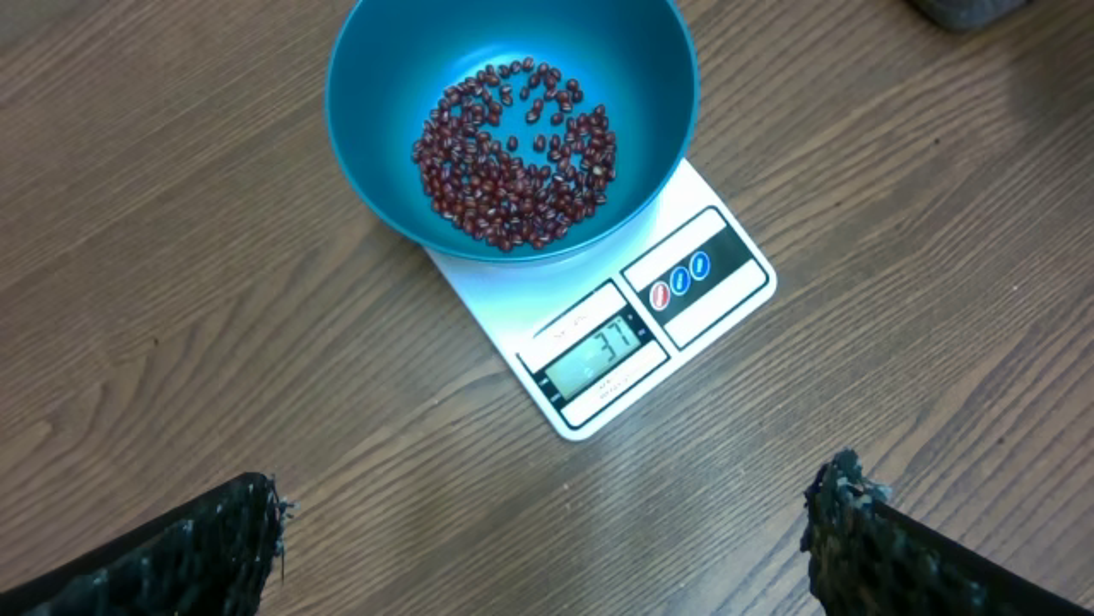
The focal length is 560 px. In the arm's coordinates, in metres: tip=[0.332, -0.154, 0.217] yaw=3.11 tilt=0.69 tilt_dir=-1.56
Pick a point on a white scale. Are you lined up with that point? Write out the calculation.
White scale: pixel (599, 319)
Where the gripper would land if lowered vertically: (559, 460)
Gap right in the image ≈ 0.022 m
Gap up in the image ≈ 0.077 m
Image right, in the arm's axes = (cos(yaw), sin(yaw)) = (cos(3.11), sin(3.11)) = (-1.000, 0.032)
Image up, in the arm's axes = (-sin(yaw), cos(yaw)) = (-0.032, -1.000)
Move = gap right × image right + gap up × image up = 0.022 × (-1.000, 0.032) + 0.077 × (-0.032, -1.000) = (-0.024, -0.076) m
Target = tip + move = (0.332, -0.154) + (-0.024, -0.076) = (0.308, -0.230) m
Distance to move = √((-0.024)² + (-0.076)²) = 0.080 m
Lined up (within 0.02 m)? 0.080 ≥ 0.02, so no
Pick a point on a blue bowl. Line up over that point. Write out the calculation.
Blue bowl: pixel (416, 43)
Where the gripper would land if lowered vertically: (559, 460)
Gap right in the image ≈ -0.076 m
Gap up in the image ≈ 0.213 m
Image right, in the arm's axes = (cos(yaw), sin(yaw)) = (cos(3.11), sin(3.11)) = (-1.000, 0.032)
Image up, in the arm's axes = (-sin(yaw), cos(yaw)) = (-0.032, -1.000)
Move = gap right × image right + gap up × image up = -0.076 × (-1.000, 0.032) + 0.213 × (-0.032, -1.000) = (0.069, -0.215) m
Target = tip + move = (0.332, -0.154) + (0.069, -0.215) = (0.401, -0.369) m
Distance to move = √(0.069² + (-0.215)²) = 0.226 m
Already lined up (within 0.02 m)? 0.226 ≥ 0.02, so no
